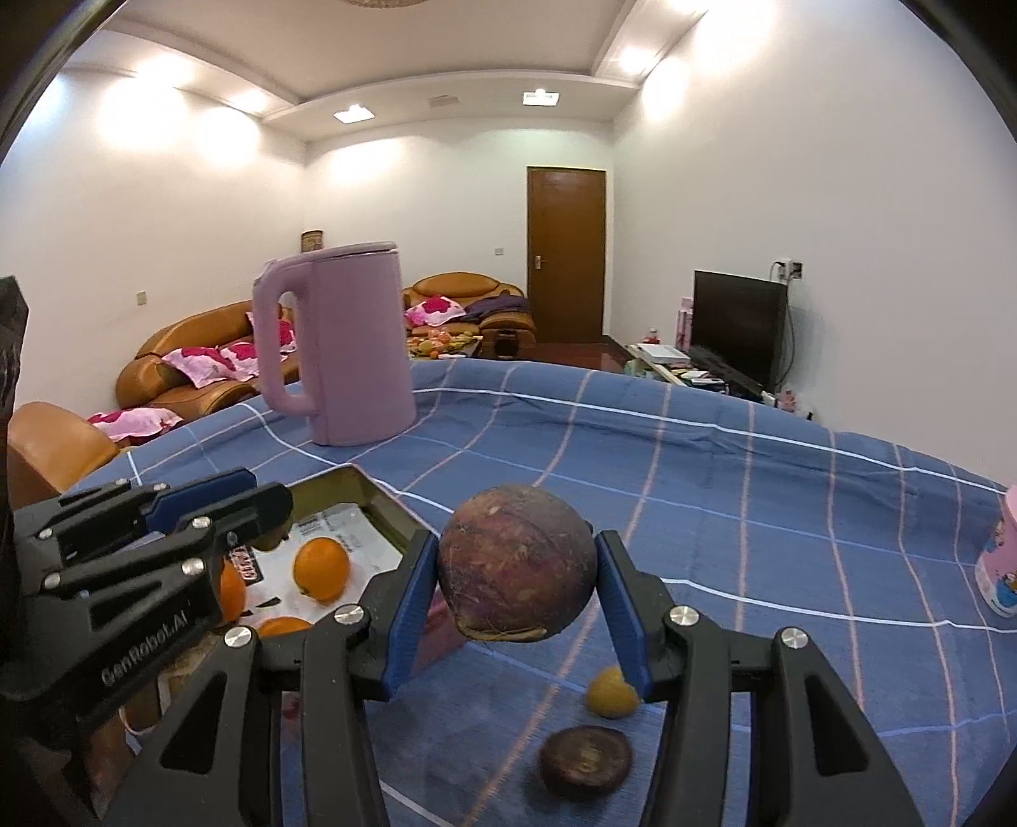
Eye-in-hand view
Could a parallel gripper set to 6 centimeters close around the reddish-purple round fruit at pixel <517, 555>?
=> Yep.
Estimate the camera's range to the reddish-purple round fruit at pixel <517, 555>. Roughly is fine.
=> Close to 10 centimeters.
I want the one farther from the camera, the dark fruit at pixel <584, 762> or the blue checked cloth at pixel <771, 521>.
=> The blue checked cloth, it's more distant.
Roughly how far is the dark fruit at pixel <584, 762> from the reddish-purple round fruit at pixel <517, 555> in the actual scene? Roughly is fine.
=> 10 centimeters
